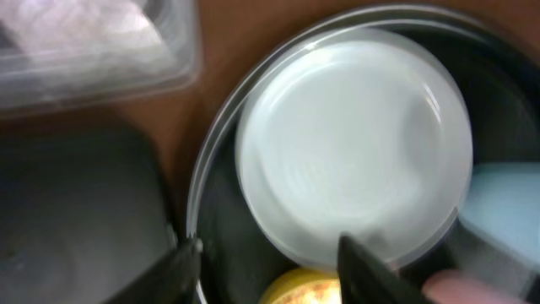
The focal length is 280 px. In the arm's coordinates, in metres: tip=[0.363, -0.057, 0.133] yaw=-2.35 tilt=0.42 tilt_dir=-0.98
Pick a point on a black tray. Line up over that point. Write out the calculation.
Black tray: at (495, 75)
Where the gripper would land: (255, 189)
Error right in the picture ≈ 0.218 m
Error up in the picture ≈ 0.098 m
Picture right, in the arm's axes = (cos(yaw), sin(yaw)) = (cos(-2.35), sin(-2.35)) = (-0.703, -0.711)
Picture up, in the arm's axes = (-sin(yaw), cos(yaw)) = (0.711, -0.703)
Move = error right × picture right + error up × picture up = 0.218 × (-0.703, -0.711) + 0.098 × (0.711, -0.703) = (-0.084, -0.224) m
New position = tip + move = (0.363, -0.057) + (-0.084, -0.224) = (0.279, -0.281) m
Distance to move = √((-0.084)² + (-0.224)²) = 0.239 m
Lined up already (within 0.02 m)? 0.239 ≥ 0.02, so no
